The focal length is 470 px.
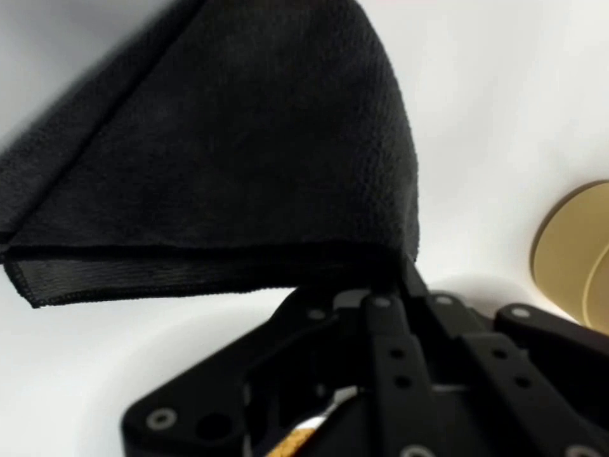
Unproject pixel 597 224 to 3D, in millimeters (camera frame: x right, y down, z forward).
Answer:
(177, -2, 285)

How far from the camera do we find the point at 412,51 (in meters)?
0.242

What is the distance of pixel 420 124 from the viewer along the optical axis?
260 millimetres

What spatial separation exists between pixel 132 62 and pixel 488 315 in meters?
0.282

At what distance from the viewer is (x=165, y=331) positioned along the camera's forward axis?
26.7 cm

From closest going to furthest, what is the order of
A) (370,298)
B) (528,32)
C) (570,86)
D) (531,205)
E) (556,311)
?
(370,298), (528,32), (570,86), (531,205), (556,311)

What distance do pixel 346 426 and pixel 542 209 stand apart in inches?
10.83

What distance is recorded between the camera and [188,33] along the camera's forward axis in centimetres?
19.9

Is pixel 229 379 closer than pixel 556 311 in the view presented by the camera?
Yes

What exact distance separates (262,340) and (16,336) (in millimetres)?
197

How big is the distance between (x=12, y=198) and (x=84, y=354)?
10.0 centimetres

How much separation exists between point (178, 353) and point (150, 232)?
4.43 inches

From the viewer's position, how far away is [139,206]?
0.195 metres

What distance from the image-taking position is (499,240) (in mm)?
311

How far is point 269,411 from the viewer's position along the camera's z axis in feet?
0.345

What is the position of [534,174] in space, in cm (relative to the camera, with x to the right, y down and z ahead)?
(14.5, -3.4, 29.7)

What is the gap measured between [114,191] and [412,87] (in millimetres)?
159

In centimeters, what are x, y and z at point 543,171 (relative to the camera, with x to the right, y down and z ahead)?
(15.2, -3.6, 29.8)

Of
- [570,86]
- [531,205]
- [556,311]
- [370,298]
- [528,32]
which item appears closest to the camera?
[370,298]

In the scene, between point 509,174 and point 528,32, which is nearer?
point 528,32

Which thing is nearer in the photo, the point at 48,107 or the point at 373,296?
the point at 373,296

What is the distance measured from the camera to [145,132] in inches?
7.91

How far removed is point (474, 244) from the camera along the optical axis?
306 mm
